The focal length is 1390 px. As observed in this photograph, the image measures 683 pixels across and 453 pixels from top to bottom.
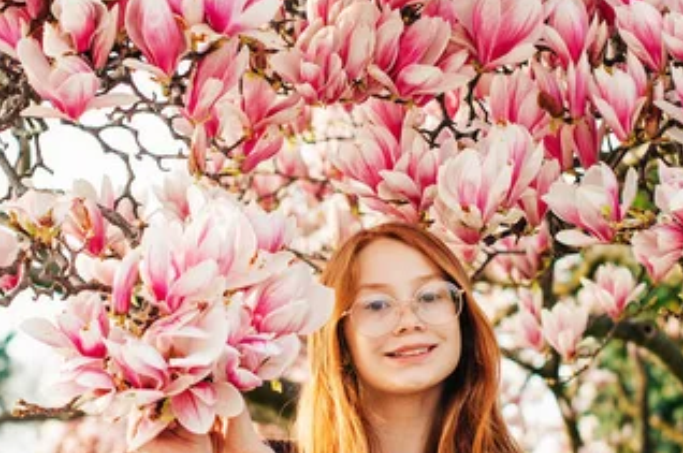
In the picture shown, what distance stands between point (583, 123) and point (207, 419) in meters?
0.78

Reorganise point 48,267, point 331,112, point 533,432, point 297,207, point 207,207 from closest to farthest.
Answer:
point 207,207 < point 48,267 < point 331,112 < point 297,207 < point 533,432

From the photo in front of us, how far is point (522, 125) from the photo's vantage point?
186 centimetres

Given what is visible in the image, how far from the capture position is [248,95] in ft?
5.74

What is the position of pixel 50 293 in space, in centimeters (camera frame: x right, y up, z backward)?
(-36, -8, -173)

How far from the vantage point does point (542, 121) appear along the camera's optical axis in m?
1.88

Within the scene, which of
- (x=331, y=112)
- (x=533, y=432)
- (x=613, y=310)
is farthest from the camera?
(x=533, y=432)

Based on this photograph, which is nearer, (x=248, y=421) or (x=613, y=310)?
(x=248, y=421)

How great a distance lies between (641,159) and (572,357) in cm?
83

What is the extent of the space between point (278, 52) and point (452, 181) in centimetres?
28

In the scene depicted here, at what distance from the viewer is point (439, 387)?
228 centimetres

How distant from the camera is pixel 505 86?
1867 millimetres

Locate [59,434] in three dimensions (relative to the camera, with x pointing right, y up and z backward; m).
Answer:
(-1.97, -1.45, -9.72)

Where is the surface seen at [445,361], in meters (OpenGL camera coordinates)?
(0.16, -0.21, -2.15)

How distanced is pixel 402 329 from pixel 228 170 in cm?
52

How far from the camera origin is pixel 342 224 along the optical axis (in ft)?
9.12

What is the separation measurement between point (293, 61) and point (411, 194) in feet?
0.85

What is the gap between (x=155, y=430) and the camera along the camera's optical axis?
136 centimetres

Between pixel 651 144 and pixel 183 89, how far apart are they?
64 centimetres

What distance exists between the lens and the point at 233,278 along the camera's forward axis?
4.41 ft

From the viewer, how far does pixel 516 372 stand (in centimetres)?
610

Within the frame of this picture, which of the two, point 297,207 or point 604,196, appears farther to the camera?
point 297,207
